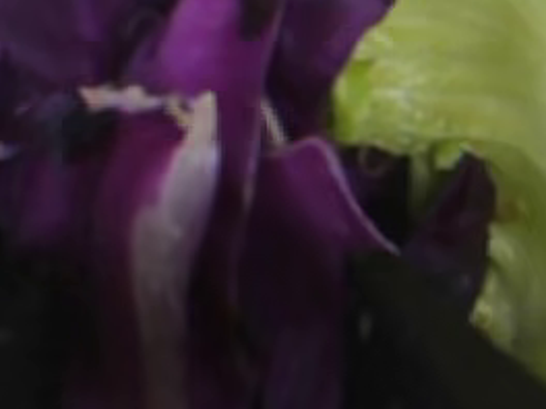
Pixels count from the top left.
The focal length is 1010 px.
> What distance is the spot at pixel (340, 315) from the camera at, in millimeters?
approx. 132 mm
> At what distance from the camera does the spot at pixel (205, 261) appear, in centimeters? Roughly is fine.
approx. 12 cm
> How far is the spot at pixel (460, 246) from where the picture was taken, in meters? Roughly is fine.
approx. 0.14 m
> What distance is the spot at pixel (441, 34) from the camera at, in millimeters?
approx. 130 mm
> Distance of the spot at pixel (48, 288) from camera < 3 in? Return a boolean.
false
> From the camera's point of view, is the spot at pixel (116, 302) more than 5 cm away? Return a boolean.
true
